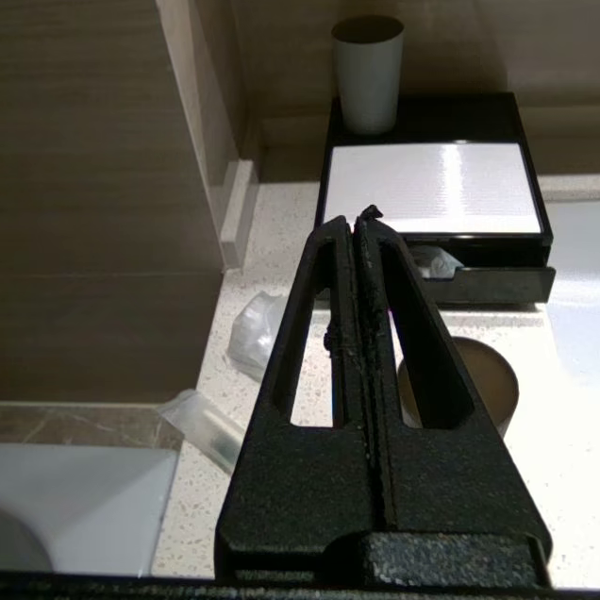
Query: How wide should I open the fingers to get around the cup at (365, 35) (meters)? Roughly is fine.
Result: 0.07
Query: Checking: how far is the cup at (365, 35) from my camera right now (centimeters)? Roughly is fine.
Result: 65
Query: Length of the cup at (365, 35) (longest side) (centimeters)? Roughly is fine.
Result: 12
